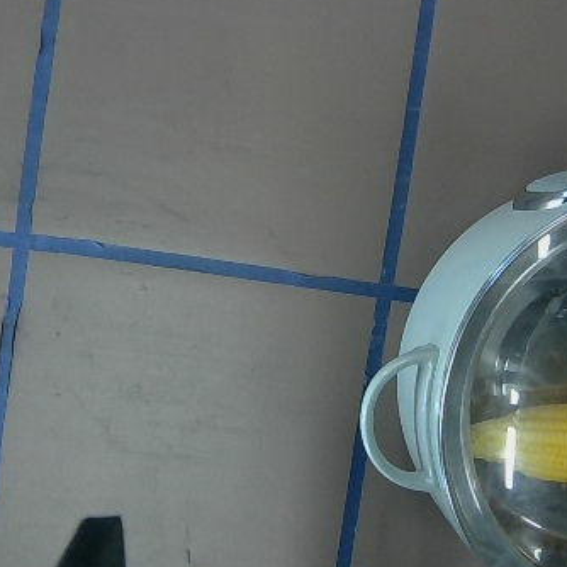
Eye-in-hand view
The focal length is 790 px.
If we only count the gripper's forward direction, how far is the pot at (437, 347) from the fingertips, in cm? About 24.4 cm.
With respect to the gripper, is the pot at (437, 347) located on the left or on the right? For the pot at (437, 347), it's right.
